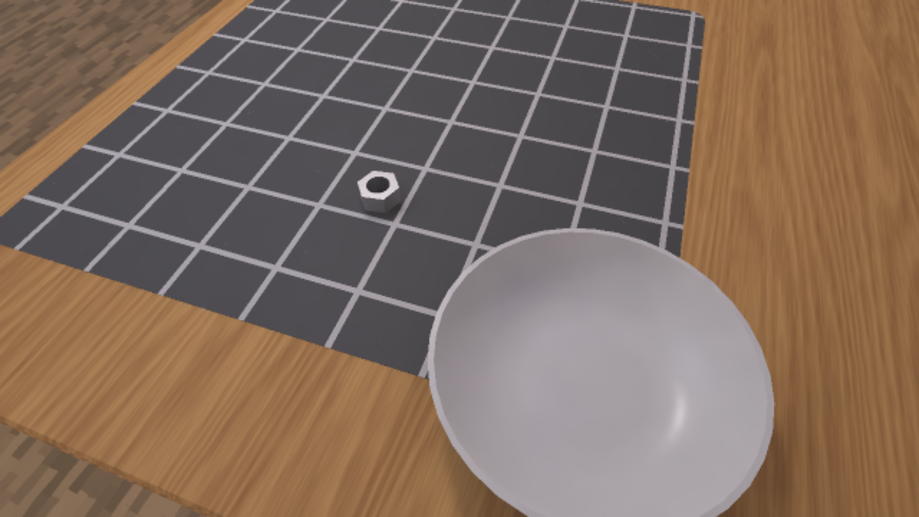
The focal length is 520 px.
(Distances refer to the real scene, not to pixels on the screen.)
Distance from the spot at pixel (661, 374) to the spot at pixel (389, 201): 20 cm
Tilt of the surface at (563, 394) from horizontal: 0 degrees
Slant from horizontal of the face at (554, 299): 28 degrees
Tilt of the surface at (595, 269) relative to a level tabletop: 44 degrees
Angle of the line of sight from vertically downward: 38 degrees
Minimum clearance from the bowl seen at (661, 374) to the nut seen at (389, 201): 9 cm
